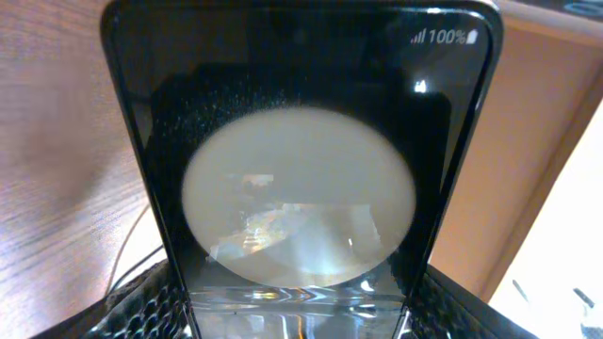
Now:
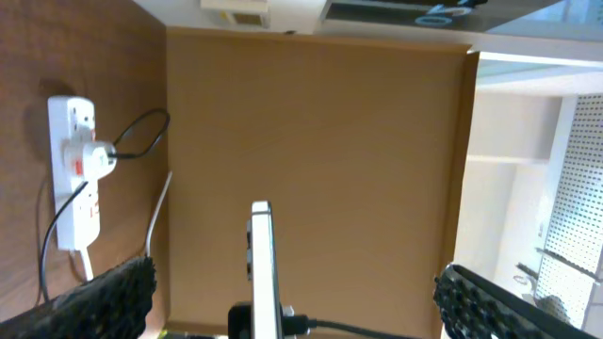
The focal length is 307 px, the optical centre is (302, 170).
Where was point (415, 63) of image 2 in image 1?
[547, 52]
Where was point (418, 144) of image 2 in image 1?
[522, 134]
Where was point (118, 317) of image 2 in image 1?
on the gripper
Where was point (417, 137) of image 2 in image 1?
[523, 127]
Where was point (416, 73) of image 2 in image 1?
[545, 63]
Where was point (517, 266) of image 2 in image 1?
[573, 289]
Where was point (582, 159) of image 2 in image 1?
out of view
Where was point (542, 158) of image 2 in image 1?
out of view
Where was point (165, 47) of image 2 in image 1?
out of view
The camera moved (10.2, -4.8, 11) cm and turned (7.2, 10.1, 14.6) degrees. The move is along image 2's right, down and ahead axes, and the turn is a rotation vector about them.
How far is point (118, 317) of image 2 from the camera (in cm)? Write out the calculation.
Match in image 1: it moves with the camera, so can't triangulate
Depth ≈ 7.8 cm
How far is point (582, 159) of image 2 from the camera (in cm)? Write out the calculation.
Match in image 1: out of view, so can't triangulate
Depth ≈ 181.4 cm
